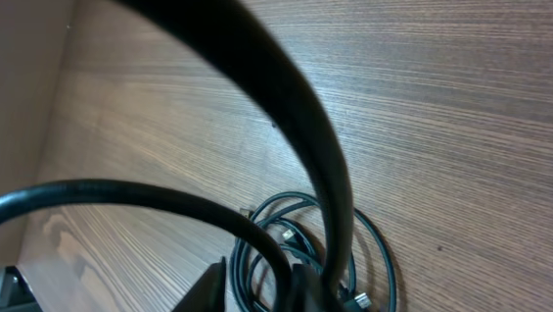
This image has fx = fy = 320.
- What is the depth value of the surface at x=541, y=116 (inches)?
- The camera is 8.8 in from the surface at x=541, y=116.
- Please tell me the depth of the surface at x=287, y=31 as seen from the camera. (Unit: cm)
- About 35.7 cm from the camera.
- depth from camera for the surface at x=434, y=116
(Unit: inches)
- The camera is 10.3 in from the surface at x=434, y=116.
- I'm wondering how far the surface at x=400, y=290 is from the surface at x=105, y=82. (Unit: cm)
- I get 59.5 cm.
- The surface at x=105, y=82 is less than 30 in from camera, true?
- yes
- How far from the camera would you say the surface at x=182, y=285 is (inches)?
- It's roughly 16.0 in from the lens.
